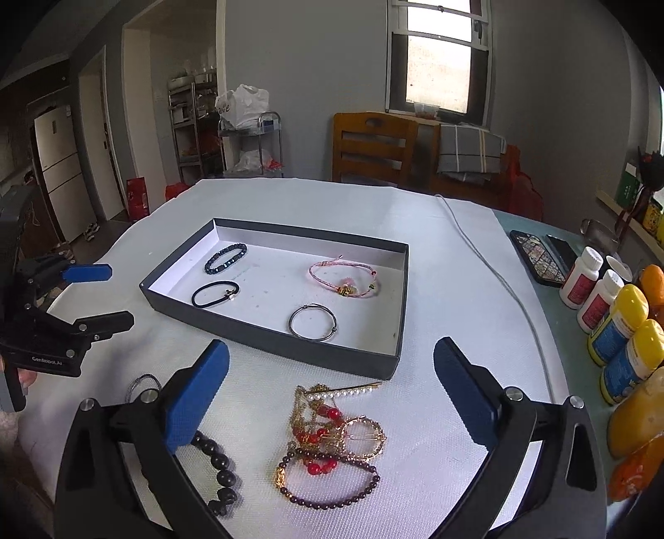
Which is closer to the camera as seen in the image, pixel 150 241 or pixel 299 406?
pixel 299 406

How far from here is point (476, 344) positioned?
0.23m

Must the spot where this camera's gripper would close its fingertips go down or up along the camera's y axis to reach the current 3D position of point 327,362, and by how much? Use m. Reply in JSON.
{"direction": "down", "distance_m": 0.042}

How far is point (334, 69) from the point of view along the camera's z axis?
3.103 ft

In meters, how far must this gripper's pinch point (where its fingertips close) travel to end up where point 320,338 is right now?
0.12

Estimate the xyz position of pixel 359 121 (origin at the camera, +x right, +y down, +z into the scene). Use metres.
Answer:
(0.147, -0.722, 1.065)

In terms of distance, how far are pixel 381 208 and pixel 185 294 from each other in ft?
1.24

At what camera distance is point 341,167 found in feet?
3.95

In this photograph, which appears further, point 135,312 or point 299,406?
point 135,312

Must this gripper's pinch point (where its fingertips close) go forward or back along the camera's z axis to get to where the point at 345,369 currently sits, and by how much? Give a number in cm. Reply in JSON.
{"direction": "forward", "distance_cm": 8.3}

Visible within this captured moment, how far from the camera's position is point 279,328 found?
0.26m

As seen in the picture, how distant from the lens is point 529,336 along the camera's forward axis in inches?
9.22

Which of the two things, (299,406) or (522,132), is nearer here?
(299,406)

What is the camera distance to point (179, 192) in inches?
83.29

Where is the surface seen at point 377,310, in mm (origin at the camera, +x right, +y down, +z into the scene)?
(54, 42, 276)

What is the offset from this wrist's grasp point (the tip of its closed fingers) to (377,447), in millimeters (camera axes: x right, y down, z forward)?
(36, 96, 29)

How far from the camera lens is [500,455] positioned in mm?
40

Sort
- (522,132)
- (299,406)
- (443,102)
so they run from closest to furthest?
(299,406), (522,132), (443,102)

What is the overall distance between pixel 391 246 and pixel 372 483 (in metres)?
0.26

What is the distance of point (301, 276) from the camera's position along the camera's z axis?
12.57 inches

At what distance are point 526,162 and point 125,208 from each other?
154.02 inches

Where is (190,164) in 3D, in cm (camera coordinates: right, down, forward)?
(-138.4, -108.4, 212.6)

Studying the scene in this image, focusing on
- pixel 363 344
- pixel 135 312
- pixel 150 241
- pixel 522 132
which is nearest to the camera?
pixel 363 344

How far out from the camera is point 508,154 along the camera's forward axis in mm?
813

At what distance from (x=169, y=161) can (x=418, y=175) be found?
91.41 inches

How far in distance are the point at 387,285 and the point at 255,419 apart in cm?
21.1

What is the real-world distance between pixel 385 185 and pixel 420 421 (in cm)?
118.1
